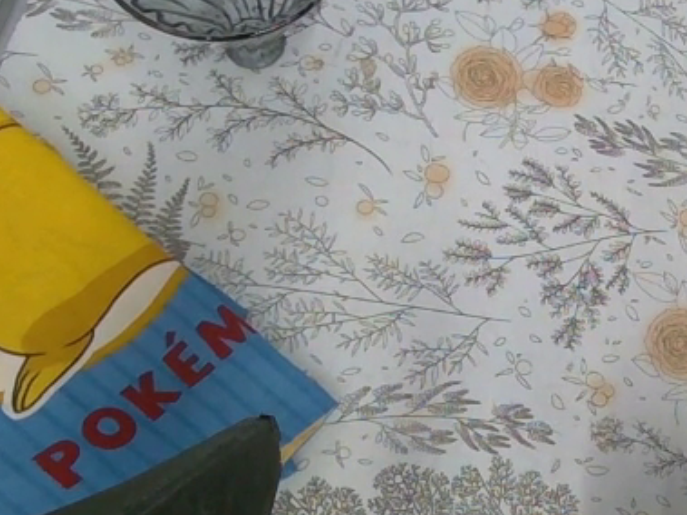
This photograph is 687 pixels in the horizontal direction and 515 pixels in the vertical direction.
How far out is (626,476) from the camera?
0.357 metres

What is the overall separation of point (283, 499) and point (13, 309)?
14.4 centimetres

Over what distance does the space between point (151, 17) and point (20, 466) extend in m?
0.194

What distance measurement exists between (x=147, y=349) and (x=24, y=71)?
174mm

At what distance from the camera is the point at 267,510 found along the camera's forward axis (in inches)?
5.76

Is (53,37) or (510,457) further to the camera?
(53,37)

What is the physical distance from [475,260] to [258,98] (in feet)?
0.473

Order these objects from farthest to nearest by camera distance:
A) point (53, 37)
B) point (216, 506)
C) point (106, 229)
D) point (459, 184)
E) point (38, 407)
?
point (53, 37), point (459, 184), point (106, 229), point (38, 407), point (216, 506)

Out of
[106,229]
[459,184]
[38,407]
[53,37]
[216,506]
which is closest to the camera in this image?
[216,506]

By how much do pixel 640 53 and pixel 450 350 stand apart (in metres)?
0.210

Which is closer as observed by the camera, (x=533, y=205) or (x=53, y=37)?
(x=533, y=205)

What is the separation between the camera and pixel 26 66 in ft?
1.494

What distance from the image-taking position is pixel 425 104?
43.4cm

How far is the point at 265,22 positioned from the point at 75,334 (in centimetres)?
19.0

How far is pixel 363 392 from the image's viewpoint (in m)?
0.382

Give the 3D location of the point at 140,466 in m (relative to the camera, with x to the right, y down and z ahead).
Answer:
(-0.084, 0.089, 0.348)

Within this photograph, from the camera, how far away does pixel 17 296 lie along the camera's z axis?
38.0 centimetres

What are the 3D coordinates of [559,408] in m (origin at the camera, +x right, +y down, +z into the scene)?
(0.106, 0.075, 0.371)

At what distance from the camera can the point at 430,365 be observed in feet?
1.259

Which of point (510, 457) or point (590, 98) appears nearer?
point (510, 457)

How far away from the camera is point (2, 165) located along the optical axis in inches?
15.60

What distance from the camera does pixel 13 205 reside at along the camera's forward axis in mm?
393

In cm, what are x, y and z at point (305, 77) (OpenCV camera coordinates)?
(-1.7, -9.6, 44.4)
